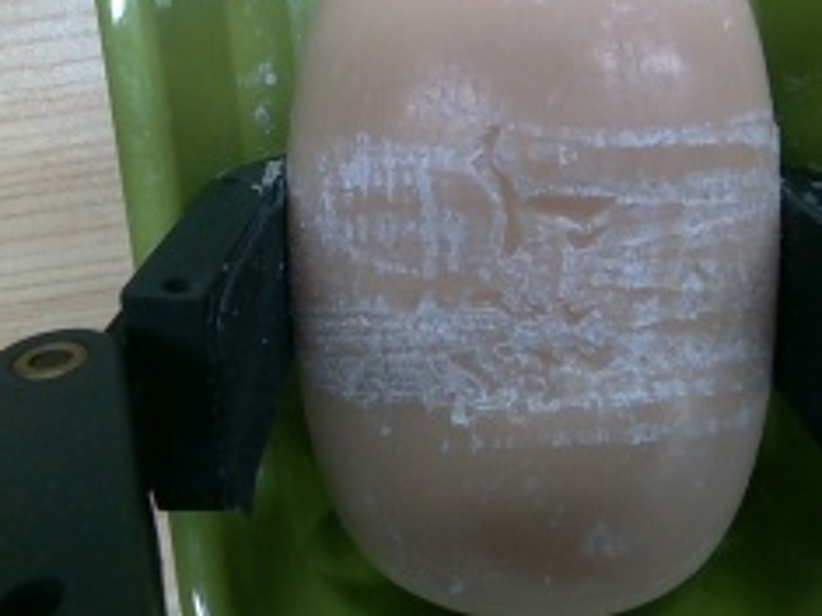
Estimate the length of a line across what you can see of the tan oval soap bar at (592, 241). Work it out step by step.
Actual size ≈ 4.9 cm
Endpoints: (292, 241), (774, 241)
Apparent size = 774 - 292 = 482 px
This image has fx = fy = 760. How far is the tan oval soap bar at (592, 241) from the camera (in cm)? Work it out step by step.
Distance from the camera = focal length × actual size / apparent size = 760 × 4.9 / 482 = 7.7 cm
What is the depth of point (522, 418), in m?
0.073
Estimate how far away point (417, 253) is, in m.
0.073
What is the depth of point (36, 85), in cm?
12.3
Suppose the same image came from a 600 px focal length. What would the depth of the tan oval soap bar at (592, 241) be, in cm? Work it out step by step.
Distance from the camera = focal length × actual size / apparent size = 600 × 4.9 / 482 = 6.1 cm
